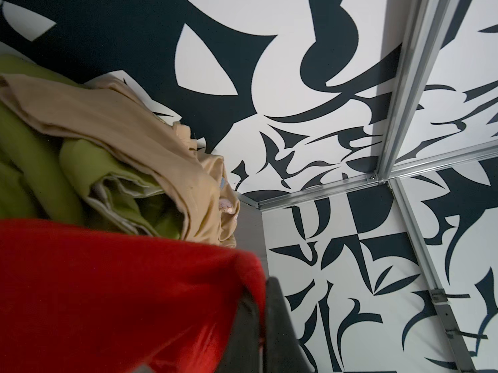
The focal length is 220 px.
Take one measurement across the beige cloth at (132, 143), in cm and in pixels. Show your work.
Physical size ≈ 28.6 cm
Endpoints: (47, 80), (236, 222)
Size in the image = √((236 - 47)² + (222 - 80)²) = 236 px
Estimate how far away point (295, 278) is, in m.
0.737
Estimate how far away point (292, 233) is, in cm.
78.6
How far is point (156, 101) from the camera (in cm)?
31.7
